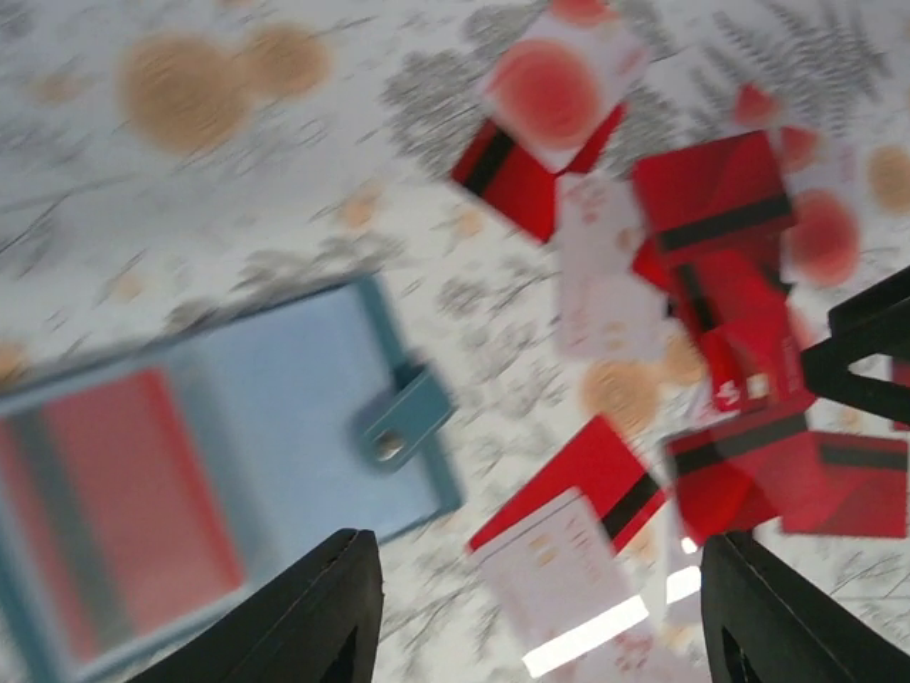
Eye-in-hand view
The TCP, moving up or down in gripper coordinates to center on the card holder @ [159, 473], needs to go 6.2 cm down.
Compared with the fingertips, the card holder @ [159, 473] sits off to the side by 13.4 cm left.
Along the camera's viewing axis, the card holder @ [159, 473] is 21.4 cm out.
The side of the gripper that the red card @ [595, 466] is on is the right.
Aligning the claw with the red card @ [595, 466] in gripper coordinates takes 2.4 cm right and 9.8 cm down.
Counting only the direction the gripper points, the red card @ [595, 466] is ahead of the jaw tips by 15.8 cm.
